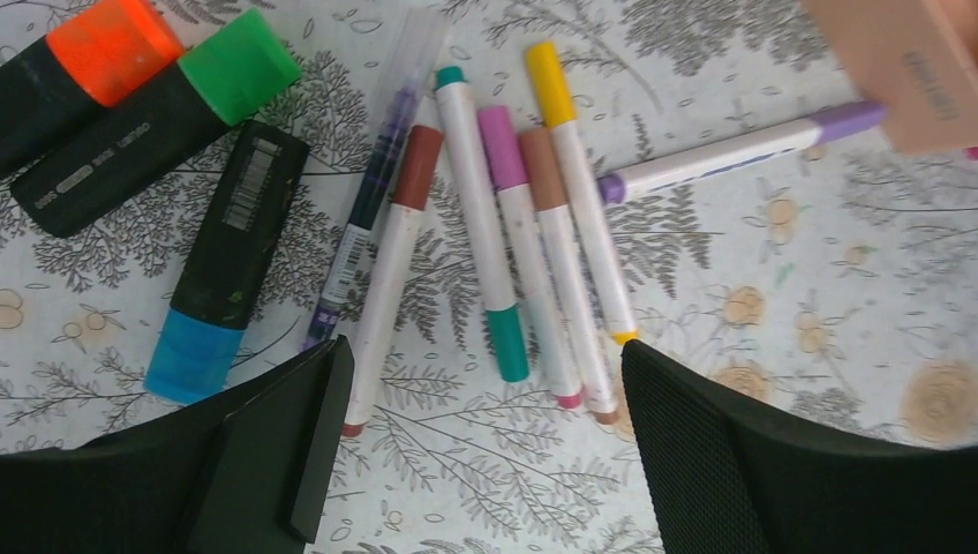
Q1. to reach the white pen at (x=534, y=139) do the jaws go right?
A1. yes

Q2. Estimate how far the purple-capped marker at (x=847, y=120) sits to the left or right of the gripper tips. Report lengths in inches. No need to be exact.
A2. It's 6 in right.

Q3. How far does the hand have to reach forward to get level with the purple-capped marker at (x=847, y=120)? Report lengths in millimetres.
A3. 99 mm or so.

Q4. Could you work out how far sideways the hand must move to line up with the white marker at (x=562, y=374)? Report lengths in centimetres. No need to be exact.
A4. Probably 3 cm right.

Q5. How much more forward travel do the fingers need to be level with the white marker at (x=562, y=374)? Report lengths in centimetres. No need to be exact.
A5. Close to 2 cm.

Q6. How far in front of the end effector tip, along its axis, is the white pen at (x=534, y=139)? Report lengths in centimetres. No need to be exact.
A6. The white pen at (x=534, y=139): 8 cm.

